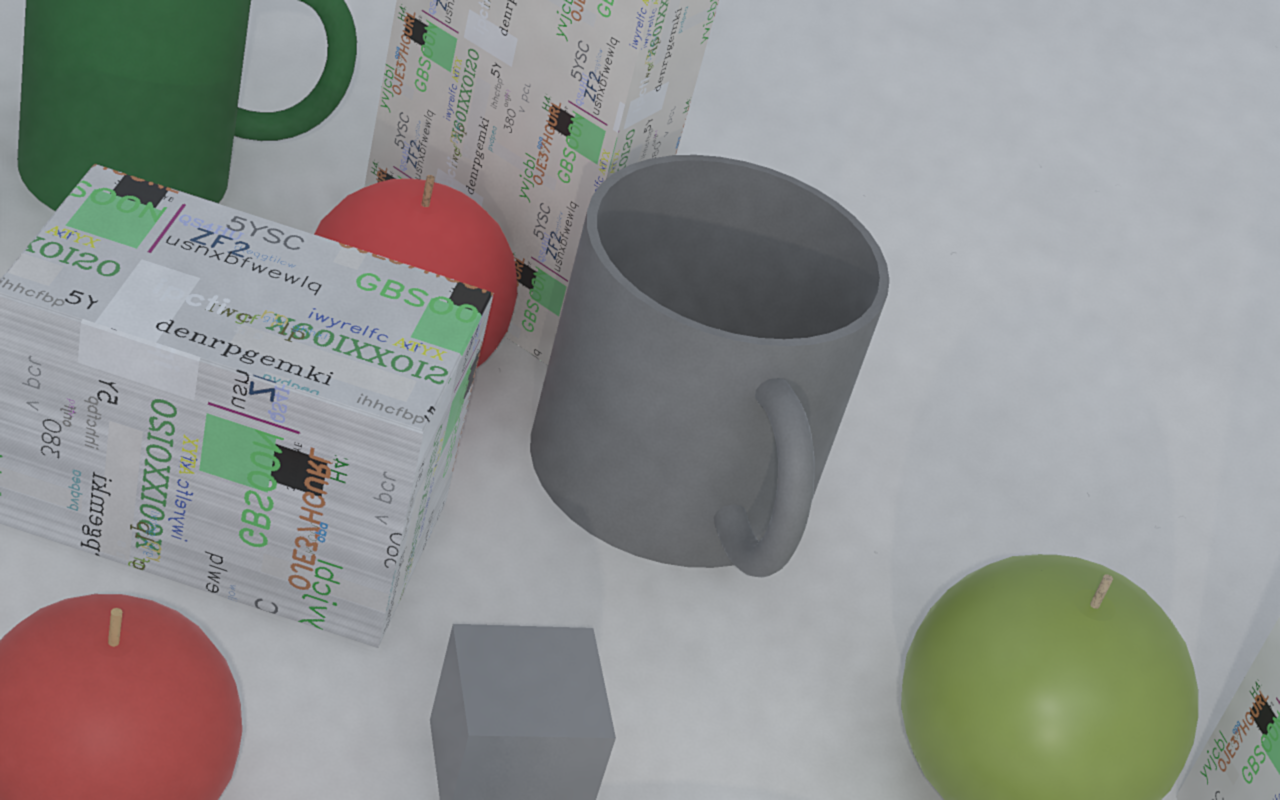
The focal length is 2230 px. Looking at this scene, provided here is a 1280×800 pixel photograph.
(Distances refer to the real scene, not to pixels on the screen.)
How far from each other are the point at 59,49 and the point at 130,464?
0.167 metres

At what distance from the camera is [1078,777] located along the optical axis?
0.571 m

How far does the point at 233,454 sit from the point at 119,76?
0.168 meters

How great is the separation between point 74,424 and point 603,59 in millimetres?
188

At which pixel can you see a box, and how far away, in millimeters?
(232, 401), 574 millimeters

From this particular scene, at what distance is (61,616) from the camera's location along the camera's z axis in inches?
20.66

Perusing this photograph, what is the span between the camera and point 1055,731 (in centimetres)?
56.8

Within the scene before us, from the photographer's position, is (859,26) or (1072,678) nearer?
(1072,678)

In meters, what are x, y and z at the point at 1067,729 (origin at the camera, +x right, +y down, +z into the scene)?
(0.109, 0.084, 0.568)

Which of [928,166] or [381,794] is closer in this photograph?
[381,794]

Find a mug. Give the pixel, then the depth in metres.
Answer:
[692,396], 0.628 metres

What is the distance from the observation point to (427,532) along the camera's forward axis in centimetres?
64.4

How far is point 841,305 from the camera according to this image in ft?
2.238

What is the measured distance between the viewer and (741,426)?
63.4 cm

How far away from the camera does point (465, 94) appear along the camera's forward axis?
0.698 metres

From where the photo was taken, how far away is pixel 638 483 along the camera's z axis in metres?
0.652

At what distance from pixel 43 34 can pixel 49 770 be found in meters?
0.280

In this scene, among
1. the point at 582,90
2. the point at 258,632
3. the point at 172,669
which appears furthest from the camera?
the point at 582,90

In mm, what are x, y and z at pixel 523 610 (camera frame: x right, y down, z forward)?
(-33, 60, 640)
